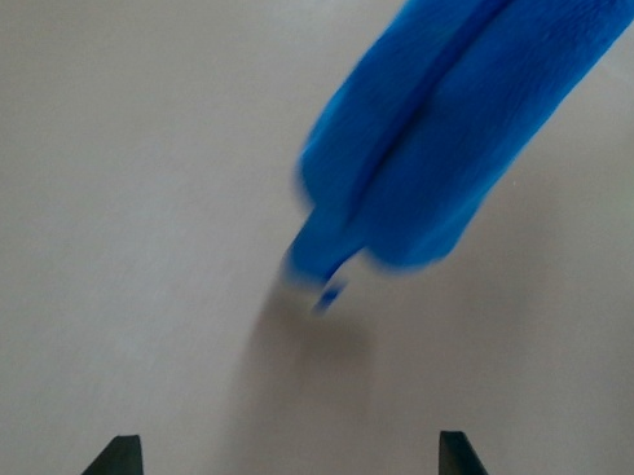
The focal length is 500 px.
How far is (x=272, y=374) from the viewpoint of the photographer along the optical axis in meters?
0.386

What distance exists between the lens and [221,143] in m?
0.454

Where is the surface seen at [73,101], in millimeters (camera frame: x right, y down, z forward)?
(-204, -114, 425)

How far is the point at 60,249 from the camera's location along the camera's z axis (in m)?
0.374

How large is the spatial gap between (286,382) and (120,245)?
0.167 meters

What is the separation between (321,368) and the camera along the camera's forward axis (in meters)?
0.400

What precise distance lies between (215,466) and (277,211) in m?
0.211

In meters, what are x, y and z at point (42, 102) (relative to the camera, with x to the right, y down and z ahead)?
(-0.225, -0.110, 0.416)

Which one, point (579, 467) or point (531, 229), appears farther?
point (531, 229)

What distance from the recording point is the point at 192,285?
39.4 centimetres

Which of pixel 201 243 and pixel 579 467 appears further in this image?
pixel 579 467

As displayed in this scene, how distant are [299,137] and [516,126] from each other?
1.004ft

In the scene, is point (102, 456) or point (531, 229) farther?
point (531, 229)

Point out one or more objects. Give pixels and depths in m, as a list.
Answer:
- towel [489, 105]: 0.195 m

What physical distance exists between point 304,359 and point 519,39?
28.6 cm

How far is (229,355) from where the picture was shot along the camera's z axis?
382 mm

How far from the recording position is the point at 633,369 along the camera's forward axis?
0.501 metres

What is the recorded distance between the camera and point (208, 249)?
1.349ft
